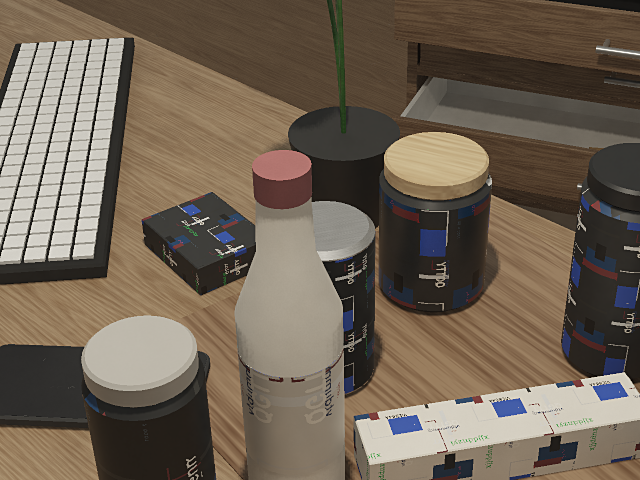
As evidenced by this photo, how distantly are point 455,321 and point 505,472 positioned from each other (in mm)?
160

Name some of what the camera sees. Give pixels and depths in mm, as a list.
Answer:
- box [202,242]: 863 mm
- jar [434,221]: 772 mm

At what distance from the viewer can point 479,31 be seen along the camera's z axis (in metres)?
1.613

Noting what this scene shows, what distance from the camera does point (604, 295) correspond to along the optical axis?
0.717 m

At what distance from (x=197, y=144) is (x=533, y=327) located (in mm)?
394

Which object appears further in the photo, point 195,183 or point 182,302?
point 195,183

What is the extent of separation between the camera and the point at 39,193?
94.7 centimetres

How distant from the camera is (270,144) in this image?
1.042 m

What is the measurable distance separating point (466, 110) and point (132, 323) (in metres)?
1.420

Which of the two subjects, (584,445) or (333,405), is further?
(584,445)

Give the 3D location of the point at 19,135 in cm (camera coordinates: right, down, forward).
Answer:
(-28.2, -9.8, 103.3)

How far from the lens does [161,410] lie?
56.3 cm

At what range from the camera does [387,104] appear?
2.476 m

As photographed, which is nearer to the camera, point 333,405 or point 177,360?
point 177,360

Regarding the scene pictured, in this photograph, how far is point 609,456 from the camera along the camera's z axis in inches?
27.20

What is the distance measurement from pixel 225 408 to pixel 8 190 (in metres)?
0.331

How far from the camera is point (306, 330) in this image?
584 mm

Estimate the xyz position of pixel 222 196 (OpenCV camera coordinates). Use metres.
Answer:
(-0.086, -0.038, 0.968)
